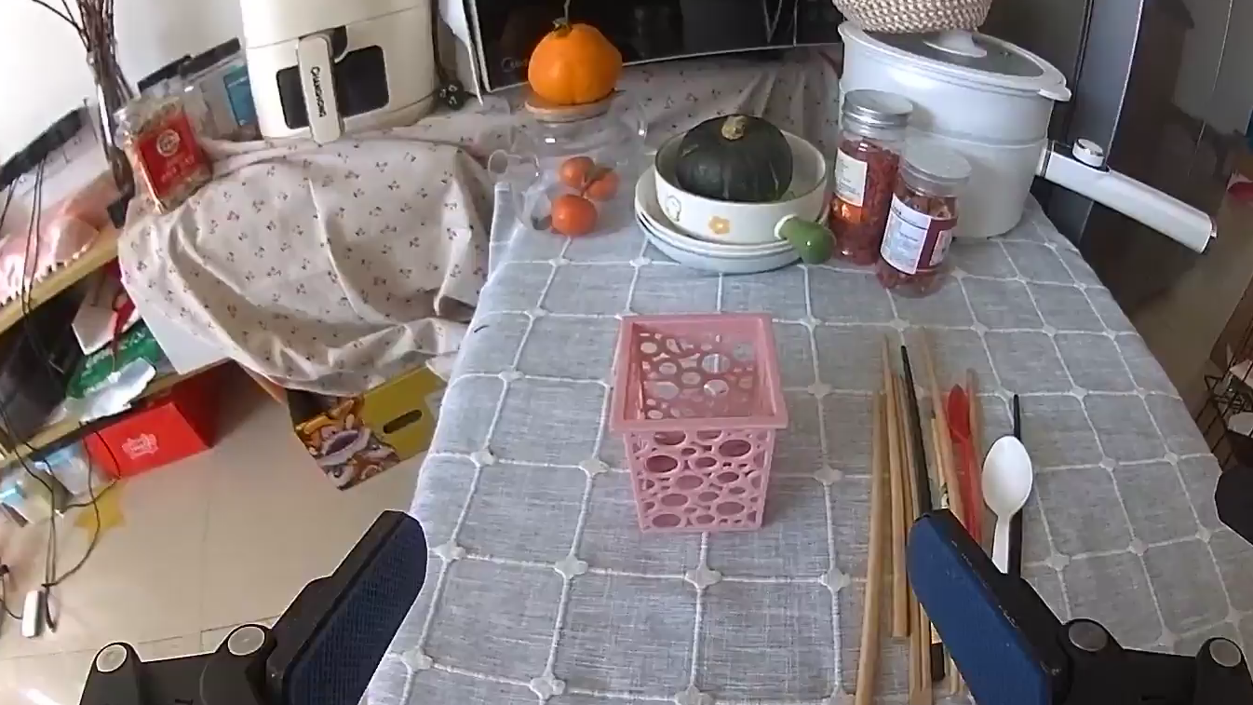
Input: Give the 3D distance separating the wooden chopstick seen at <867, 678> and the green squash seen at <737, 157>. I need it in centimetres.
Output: 38.0 cm
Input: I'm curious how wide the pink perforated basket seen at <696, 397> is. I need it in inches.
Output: 3.0 in
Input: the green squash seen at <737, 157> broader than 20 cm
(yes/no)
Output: no
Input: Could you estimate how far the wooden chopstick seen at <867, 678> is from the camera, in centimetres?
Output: 24.0 cm
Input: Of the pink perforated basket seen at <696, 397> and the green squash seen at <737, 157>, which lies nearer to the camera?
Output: the pink perforated basket
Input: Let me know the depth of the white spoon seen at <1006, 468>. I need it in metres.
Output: 0.313 m
